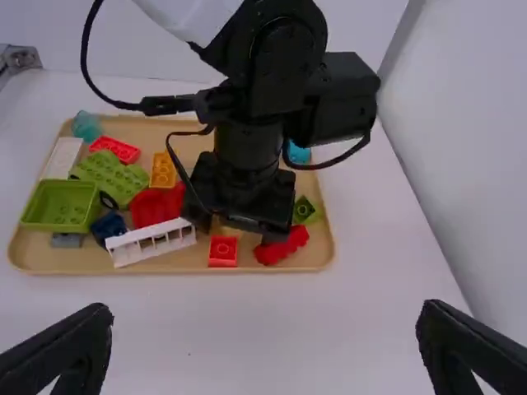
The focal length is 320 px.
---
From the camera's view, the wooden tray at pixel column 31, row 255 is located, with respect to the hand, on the left.
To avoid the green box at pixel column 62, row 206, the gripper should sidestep right.
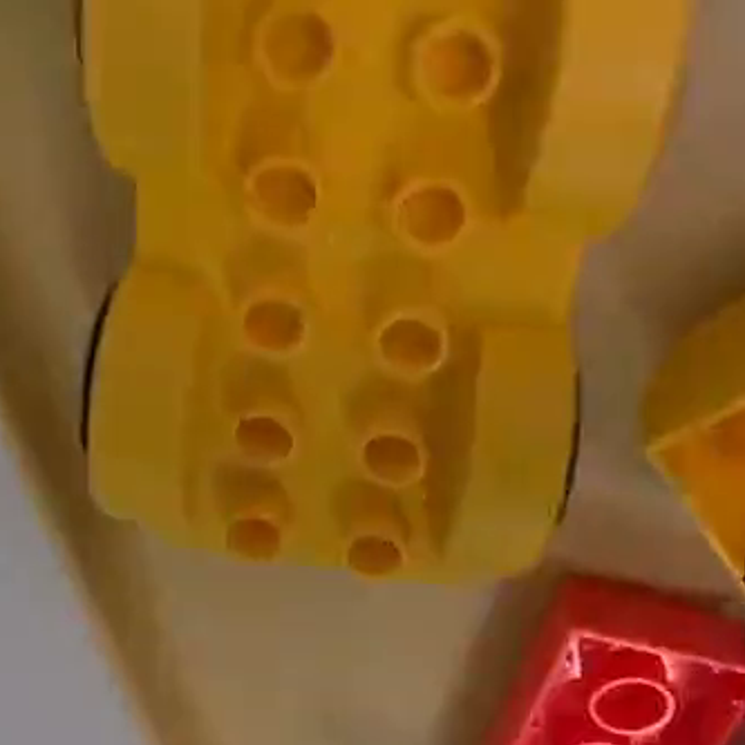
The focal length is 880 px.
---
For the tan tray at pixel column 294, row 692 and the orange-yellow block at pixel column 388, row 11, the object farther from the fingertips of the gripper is the tan tray.
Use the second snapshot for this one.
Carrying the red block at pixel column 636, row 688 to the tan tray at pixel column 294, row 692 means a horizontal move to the left in the frame.
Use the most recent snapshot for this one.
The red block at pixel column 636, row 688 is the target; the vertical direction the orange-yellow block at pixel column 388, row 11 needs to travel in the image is down.
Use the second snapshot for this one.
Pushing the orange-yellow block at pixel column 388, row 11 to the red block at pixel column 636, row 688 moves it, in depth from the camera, farther
